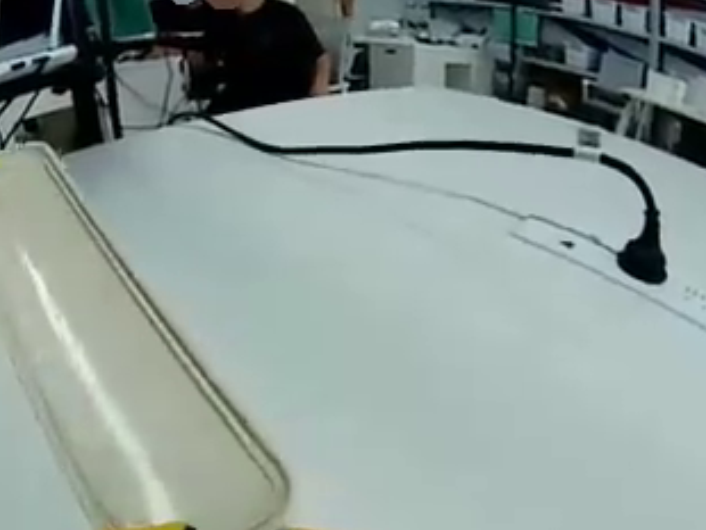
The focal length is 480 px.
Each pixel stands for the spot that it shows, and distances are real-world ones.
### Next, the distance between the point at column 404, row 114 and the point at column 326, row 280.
About 45.6 cm, straight-line.

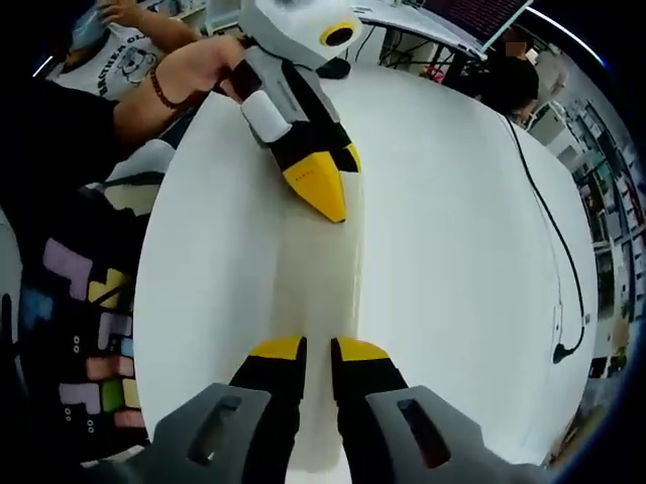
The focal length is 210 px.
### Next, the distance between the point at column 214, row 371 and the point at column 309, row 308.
About 10.2 cm, straight-line.

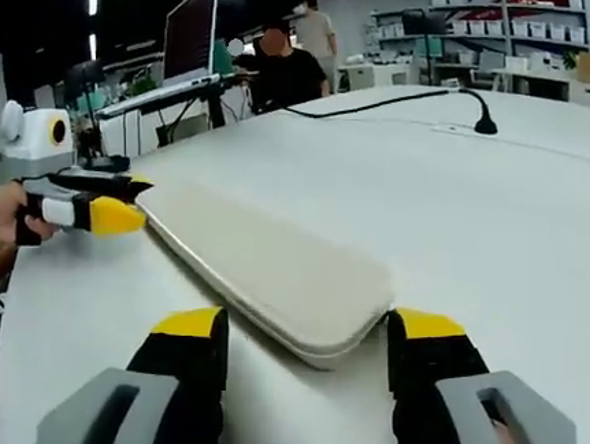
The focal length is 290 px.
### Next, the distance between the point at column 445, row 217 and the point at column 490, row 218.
About 3.7 cm, straight-line.

